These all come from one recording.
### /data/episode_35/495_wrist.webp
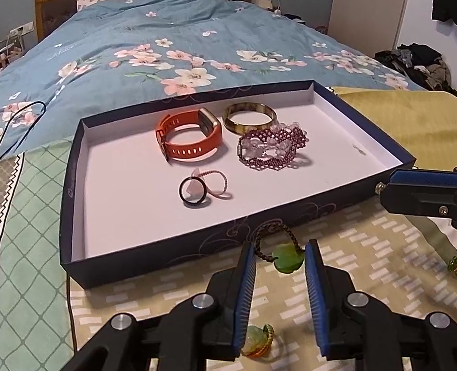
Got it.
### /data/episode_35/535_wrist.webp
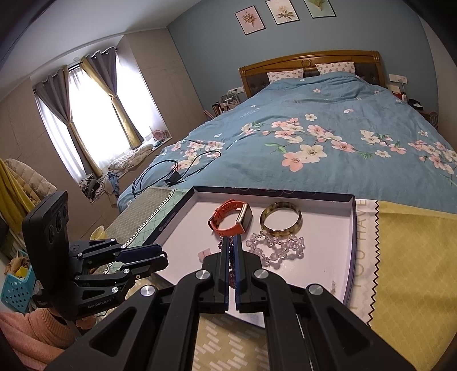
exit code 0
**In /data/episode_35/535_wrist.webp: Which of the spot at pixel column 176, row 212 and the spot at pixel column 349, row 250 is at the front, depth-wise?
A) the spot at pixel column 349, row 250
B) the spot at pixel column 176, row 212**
A) the spot at pixel column 349, row 250

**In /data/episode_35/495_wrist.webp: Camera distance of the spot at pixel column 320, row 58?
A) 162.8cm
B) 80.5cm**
B) 80.5cm

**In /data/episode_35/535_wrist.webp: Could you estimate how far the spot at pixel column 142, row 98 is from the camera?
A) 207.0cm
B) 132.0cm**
A) 207.0cm

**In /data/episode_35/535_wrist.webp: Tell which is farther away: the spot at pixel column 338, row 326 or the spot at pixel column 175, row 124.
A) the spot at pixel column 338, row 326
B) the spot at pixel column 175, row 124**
B) the spot at pixel column 175, row 124

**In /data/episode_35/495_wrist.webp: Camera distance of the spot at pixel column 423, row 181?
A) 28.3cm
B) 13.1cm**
B) 13.1cm

